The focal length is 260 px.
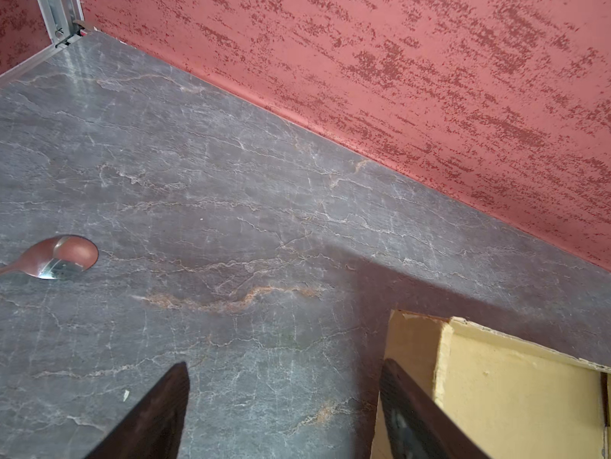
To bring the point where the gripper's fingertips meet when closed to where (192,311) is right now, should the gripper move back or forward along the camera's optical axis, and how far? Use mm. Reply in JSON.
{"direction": "forward", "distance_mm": 123}

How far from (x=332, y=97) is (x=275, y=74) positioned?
0.093m

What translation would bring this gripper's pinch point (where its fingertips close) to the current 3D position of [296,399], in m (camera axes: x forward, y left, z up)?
(0.125, -0.001, -0.084)

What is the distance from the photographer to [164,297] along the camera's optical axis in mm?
213

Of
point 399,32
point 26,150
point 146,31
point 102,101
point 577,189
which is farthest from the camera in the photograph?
point 577,189

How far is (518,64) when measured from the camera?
0.347 meters

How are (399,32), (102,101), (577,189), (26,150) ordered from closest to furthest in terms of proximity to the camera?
(26,150) < (102,101) < (399,32) < (577,189)

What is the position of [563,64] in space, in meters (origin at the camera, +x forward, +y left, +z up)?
(0.342, -0.313, 0.188)

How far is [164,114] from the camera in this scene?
0.311 m

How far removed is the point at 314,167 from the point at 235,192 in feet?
0.431

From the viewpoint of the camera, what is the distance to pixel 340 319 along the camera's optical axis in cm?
27.5

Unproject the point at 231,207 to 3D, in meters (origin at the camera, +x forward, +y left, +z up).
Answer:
(0.285, 0.085, 0.023)

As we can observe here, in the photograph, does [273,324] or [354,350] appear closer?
[273,324]

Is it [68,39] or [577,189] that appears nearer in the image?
[68,39]

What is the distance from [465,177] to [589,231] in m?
0.287

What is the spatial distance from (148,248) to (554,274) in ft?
2.113

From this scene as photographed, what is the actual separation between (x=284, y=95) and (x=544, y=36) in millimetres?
323

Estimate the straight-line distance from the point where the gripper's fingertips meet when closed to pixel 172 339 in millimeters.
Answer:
150

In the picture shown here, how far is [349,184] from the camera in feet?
1.282

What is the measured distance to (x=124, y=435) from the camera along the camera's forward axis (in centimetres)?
6.0

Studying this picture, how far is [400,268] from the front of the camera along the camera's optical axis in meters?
0.348

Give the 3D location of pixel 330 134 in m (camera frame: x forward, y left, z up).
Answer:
(0.453, -0.041, 0.154)

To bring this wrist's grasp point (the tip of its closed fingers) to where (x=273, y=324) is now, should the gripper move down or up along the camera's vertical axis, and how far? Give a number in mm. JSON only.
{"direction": "down", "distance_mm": 33}

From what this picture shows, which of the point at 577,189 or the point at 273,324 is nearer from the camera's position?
the point at 273,324

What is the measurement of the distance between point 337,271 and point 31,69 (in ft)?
1.334

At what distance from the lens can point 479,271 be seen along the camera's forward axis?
1.356ft

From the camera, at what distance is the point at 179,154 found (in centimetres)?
29.0
